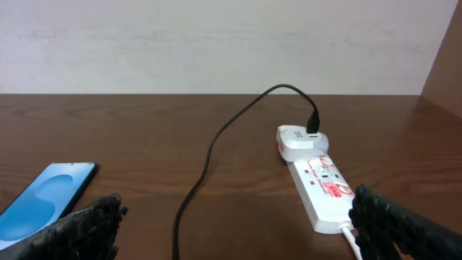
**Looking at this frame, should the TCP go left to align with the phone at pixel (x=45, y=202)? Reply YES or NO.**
YES

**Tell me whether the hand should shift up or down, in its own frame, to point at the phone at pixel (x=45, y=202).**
Down

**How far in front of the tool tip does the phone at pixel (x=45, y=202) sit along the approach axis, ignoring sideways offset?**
About 15.3cm

